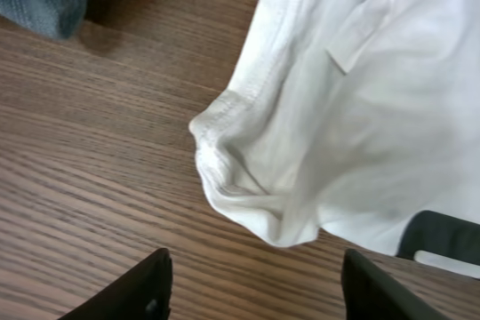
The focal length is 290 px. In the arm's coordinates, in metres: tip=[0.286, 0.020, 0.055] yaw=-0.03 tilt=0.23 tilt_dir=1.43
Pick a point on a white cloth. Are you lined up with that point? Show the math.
White cloth: pixel (370, 125)
Going straight down, the gripper lands at: (254, 199)
Gap right in the picture ~ 0.063 m
Gap up in the picture ~ 0.038 m
Picture right, in the arm's axes = (cos(yaw), sin(yaw)) = (cos(-0.03), sin(-0.03)) = (1.000, -0.030)
Picture up, in the arm's axes = (-sin(yaw), cos(yaw)) = (0.030, 1.000)
Move = gap right * picture right + gap up * picture up = 0.063 * (1.000, -0.030) + 0.038 * (0.030, 1.000) = (0.064, 0.036) m
Goal = tip + move = (0.286, 0.020) + (0.064, 0.036) = (0.350, 0.056) m
Length of the move = sqrt(0.064**2 + 0.036**2) = 0.073 m
Lined up (within 0.02 m)? 0.073 >= 0.02, so no
